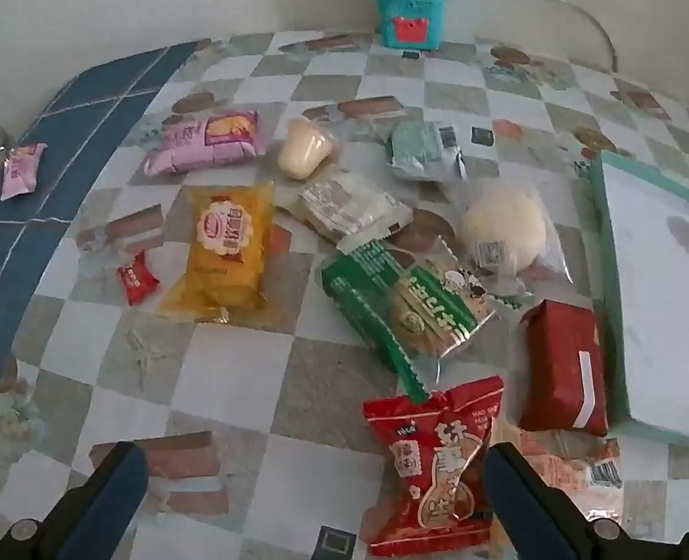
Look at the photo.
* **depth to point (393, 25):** 39.5 centimetres
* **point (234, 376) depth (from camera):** 22.2 centimetres
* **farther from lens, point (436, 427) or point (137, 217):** point (137, 217)
